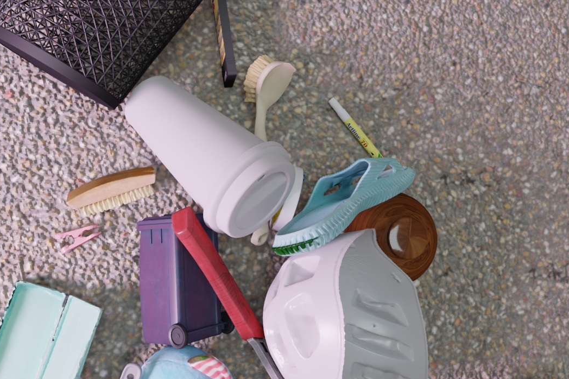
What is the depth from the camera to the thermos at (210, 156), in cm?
63.2
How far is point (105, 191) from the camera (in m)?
0.647
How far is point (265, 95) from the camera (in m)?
0.666
